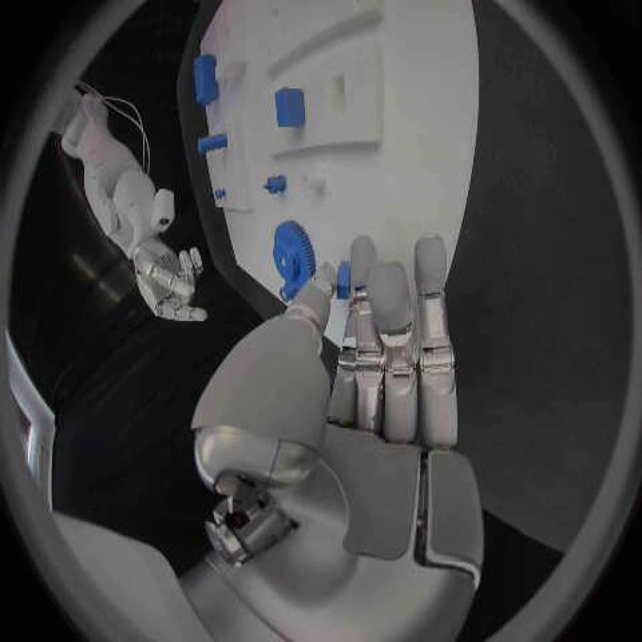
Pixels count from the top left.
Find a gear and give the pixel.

292,253

